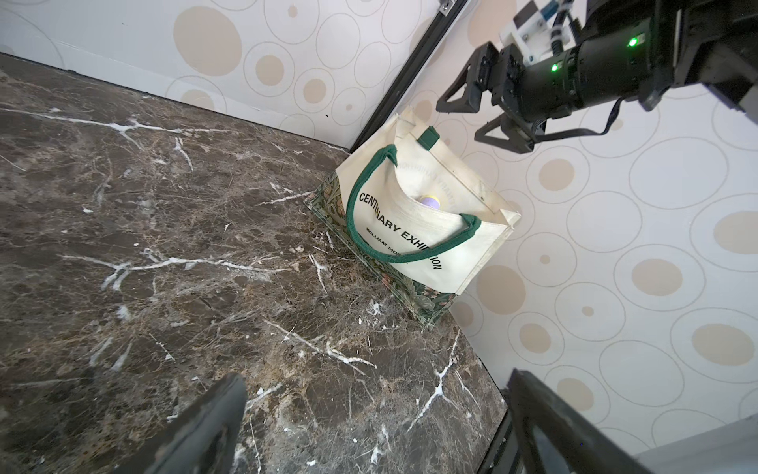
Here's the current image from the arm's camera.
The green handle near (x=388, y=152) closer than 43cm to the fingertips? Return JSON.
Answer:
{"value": true}
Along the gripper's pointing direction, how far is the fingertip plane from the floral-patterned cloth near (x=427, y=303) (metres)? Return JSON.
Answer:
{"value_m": 0.323}
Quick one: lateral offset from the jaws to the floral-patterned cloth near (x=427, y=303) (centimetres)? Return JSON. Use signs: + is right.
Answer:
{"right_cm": 9.7}
